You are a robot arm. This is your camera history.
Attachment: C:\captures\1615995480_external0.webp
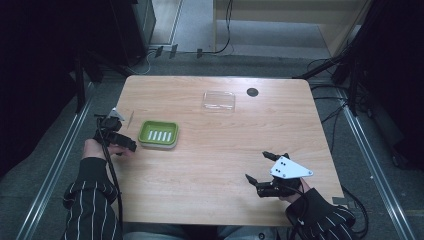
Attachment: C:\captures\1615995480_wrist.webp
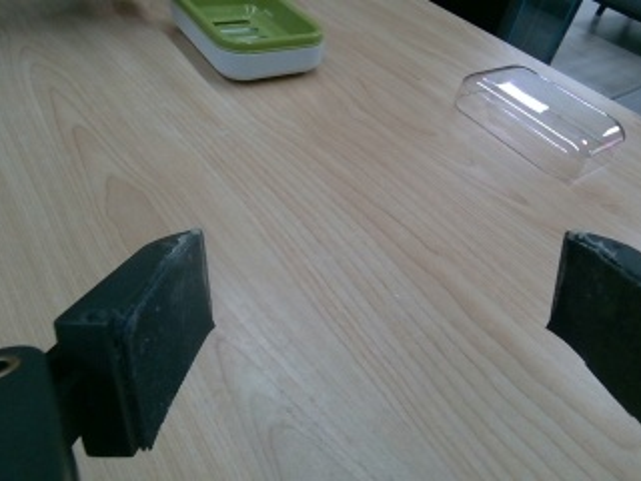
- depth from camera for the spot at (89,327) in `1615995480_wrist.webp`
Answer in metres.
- 0.064 m
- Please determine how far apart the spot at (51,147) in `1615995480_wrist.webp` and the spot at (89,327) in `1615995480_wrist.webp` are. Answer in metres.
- 0.261 m
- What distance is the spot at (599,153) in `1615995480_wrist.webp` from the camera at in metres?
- 0.329 m
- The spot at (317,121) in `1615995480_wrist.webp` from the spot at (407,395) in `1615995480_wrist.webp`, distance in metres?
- 0.222 m
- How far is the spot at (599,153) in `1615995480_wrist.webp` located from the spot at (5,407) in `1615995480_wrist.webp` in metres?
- 0.389 m
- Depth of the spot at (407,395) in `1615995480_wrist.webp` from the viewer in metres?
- 0.188 m
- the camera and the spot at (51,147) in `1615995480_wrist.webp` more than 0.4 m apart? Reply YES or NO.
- NO
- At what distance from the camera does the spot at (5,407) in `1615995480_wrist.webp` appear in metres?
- 0.057 m
